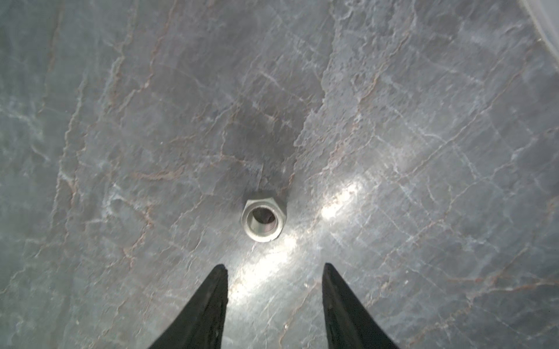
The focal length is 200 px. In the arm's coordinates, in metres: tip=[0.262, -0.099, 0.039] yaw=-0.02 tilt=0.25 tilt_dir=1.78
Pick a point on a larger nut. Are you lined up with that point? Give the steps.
Larger nut: at (257, 217)
Spot straight below the gripper: (275, 241)
Offset right in the image ~ -0.010 m
Offset up in the image ~ 0.016 m
Image right, in the arm's axes = (cos(yaw), sin(yaw)) = (cos(-0.02), sin(-0.02)) = (1.000, -0.020)
Image up, in the arm's axes = (-sin(yaw), cos(yaw)) = (0.020, 1.000)
Move = offset right * image right + offset up * image up = -0.010 * (1.000, -0.020) + 0.016 * (0.020, 1.000) = (-0.010, 0.016) m
Target = tip + move = (0.262, -0.099) + (-0.010, 0.016) = (0.252, -0.083) m
Length of the move = sqrt((-0.010)**2 + 0.016**2) = 0.019 m
Lined up (within 0.02 m)? 0.019 < 0.02, so yes
